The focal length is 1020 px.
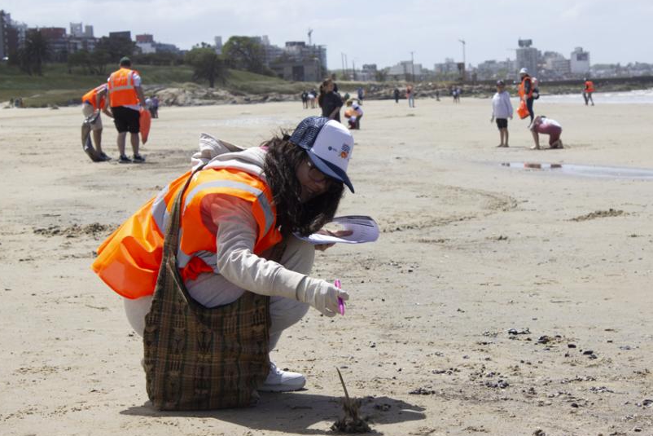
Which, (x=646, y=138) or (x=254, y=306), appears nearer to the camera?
(x=254, y=306)

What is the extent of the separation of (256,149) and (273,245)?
406 mm

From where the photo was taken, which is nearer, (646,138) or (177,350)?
(177,350)

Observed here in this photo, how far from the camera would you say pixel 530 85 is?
70.4 ft

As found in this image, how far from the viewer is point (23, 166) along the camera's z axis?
671 inches

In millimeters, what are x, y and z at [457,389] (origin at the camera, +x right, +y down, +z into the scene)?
(579, 756, 4501)

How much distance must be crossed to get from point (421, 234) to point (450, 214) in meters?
1.31

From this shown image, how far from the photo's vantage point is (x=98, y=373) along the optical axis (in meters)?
4.91

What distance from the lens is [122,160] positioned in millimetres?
17398

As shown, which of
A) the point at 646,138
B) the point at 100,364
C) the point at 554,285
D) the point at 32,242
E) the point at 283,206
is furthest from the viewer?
the point at 646,138

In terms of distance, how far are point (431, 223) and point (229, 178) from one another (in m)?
5.96

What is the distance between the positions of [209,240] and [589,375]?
73.9 inches

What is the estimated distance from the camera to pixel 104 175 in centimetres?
1513

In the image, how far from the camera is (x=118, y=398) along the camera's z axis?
4491 mm

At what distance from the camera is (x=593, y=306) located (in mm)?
6141

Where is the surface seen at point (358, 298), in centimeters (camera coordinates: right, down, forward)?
(21, 52, 656)

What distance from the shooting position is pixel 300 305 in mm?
4318

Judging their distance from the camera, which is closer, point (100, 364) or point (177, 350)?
point (177, 350)

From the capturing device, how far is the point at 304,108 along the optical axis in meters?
65.0

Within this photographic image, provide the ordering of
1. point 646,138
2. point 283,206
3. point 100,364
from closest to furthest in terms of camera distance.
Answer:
point 283,206
point 100,364
point 646,138

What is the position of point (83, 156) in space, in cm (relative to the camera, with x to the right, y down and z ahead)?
(-463, -118, 1936)

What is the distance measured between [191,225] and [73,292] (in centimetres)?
308

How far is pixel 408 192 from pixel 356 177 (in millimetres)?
2097
